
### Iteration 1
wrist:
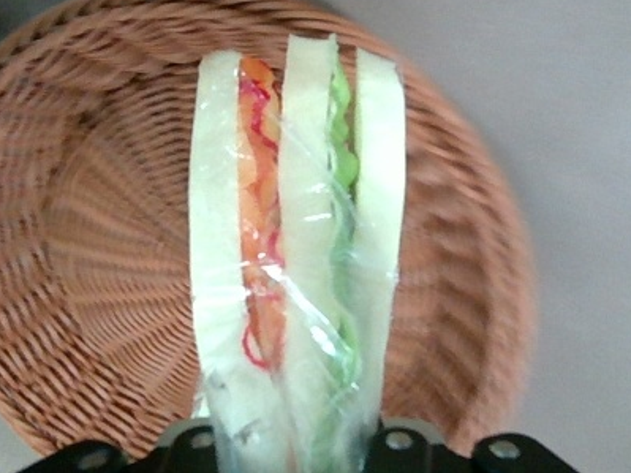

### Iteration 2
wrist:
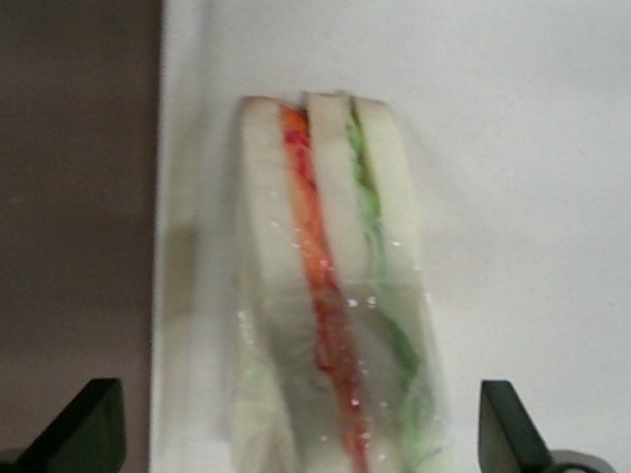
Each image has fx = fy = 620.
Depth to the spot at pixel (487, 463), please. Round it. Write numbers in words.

Fourteen centimetres.

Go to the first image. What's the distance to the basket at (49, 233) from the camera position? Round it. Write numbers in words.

Thirty-four centimetres.

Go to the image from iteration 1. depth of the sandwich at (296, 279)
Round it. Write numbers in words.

Eleven centimetres.

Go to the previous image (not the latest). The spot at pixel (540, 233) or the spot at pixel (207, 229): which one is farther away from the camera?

The spot at pixel (540, 233).

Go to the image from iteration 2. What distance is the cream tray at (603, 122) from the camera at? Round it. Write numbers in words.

Twenty-one centimetres.

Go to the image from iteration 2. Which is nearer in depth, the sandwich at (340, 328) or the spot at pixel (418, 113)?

The sandwich at (340, 328).

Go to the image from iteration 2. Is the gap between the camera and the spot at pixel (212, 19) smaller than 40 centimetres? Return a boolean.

True

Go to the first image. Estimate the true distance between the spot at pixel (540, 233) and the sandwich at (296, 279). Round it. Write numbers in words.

Twenty-two centimetres.

